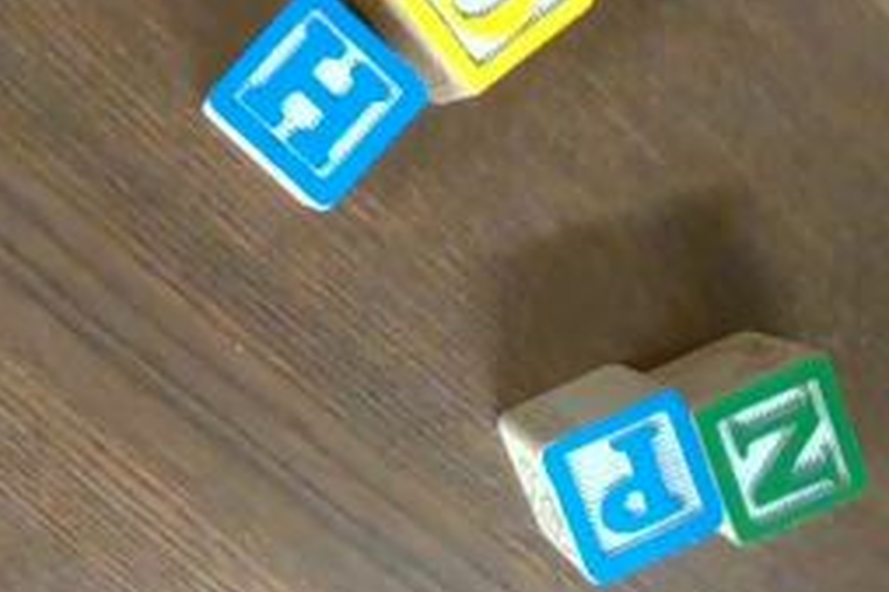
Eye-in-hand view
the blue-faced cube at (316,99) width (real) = 3.0 cm
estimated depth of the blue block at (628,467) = 21.6 cm
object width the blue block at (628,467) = 2.8 cm
